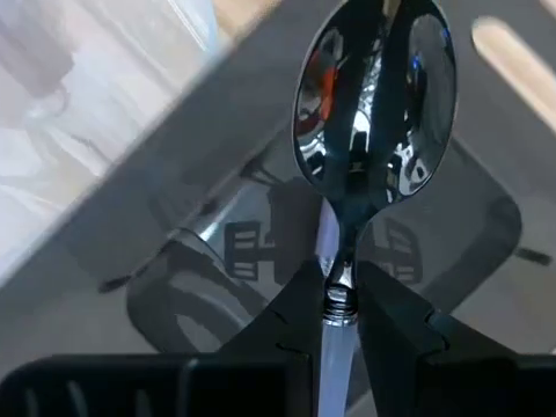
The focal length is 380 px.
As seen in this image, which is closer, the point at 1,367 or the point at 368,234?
the point at 368,234

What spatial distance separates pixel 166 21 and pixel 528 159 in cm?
18.5

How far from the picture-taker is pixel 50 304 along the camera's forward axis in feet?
0.640

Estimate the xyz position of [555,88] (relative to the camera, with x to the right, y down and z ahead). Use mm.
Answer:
(132, -57, 167)

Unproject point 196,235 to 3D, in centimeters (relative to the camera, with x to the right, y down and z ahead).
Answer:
(-3.9, 1.3, 18.6)

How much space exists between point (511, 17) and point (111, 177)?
20.8 centimetres

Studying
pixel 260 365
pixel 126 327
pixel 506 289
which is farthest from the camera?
pixel 126 327

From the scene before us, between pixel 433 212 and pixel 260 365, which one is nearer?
pixel 260 365

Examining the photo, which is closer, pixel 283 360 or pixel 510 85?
pixel 283 360

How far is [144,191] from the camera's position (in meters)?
0.189

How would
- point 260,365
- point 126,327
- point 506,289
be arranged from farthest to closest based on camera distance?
point 126,327
point 506,289
point 260,365

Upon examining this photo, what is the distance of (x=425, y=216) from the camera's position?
173 millimetres

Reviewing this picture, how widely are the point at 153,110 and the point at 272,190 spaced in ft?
0.230

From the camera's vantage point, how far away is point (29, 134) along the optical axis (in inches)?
7.67

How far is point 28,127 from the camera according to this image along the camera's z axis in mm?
195

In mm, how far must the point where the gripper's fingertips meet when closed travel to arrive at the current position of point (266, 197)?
82

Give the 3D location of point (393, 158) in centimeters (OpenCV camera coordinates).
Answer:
(3.1, -1.4, 10.0)

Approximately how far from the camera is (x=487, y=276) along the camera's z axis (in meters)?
0.170

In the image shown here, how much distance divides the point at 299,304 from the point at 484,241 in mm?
132

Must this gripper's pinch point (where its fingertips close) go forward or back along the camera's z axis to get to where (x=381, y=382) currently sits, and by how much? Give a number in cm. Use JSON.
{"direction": "back", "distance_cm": 2.7}

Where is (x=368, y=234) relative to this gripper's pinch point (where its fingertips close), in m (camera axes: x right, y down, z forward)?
(0.024, -0.007, 0.069)

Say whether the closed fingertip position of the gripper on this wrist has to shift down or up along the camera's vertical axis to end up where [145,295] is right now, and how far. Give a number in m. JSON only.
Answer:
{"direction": "down", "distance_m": 0.024}

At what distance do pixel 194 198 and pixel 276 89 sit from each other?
0.215ft

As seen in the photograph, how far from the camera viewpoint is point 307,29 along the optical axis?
18.0 cm

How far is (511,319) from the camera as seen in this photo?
167 mm

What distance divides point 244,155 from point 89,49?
0.093 m

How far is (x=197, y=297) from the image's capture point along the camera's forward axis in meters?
0.186
